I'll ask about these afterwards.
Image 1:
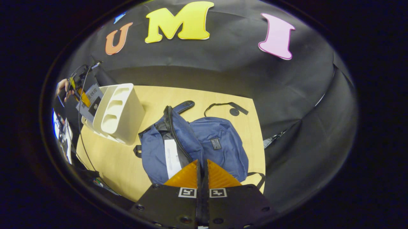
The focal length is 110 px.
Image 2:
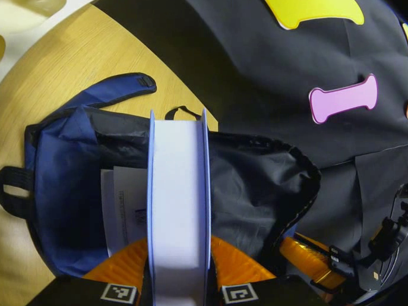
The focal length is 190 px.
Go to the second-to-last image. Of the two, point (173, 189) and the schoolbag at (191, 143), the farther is the schoolbag at (191, 143).
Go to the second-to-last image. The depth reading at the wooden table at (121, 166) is 34.2 cm.
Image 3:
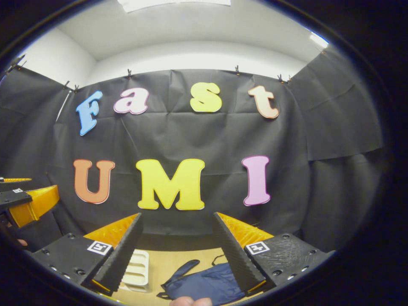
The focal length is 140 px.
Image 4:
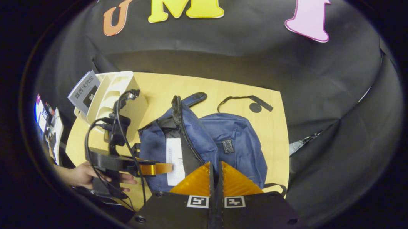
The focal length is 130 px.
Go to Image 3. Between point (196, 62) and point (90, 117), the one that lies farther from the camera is point (196, 62).
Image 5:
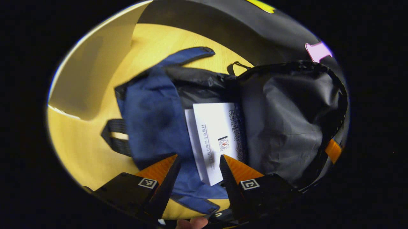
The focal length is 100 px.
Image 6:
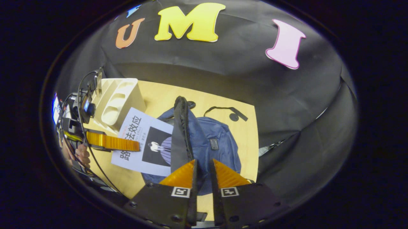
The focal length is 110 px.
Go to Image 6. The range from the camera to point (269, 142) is 79.6 cm.
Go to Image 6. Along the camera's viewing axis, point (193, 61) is 43.8 cm out.
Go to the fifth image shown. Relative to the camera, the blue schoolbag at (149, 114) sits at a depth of 12.8 cm.
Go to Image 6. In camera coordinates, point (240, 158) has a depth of 41.8 cm.
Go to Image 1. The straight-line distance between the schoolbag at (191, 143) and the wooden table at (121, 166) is 44.8 cm.
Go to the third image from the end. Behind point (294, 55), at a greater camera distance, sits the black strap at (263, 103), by 19.1 cm.
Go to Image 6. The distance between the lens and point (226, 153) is 35.8 cm.
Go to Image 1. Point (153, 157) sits 35.1 cm from the camera.
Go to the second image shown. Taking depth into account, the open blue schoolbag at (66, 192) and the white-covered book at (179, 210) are 15.1 cm apart.
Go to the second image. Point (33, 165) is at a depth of 14.3 cm.
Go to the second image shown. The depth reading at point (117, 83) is 28.9 cm.
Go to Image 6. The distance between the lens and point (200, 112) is 54.4 cm.
